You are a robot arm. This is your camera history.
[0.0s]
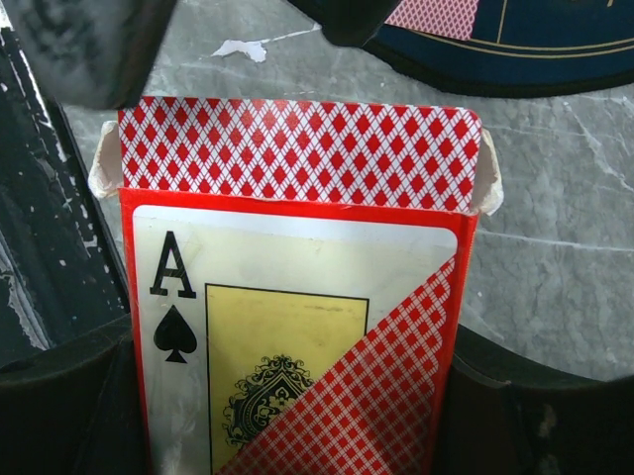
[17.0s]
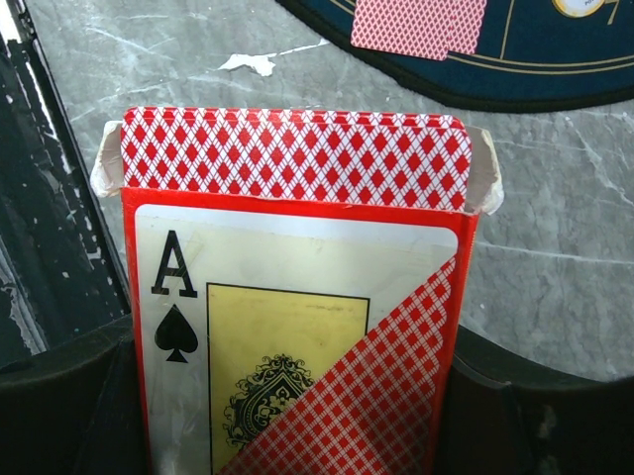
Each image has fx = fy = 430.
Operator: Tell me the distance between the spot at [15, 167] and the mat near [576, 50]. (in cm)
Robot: 37.7
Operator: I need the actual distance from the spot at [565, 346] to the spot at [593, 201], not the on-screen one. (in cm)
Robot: 12.1
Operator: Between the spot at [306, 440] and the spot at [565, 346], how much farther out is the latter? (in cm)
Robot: 26.6
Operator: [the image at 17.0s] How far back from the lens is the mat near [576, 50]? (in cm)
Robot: 28.6
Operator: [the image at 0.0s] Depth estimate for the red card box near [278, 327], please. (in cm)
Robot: 8.2
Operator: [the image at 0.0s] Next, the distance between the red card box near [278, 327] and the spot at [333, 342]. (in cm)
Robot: 1.1
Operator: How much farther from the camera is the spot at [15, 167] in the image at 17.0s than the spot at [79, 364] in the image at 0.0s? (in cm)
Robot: 19.9
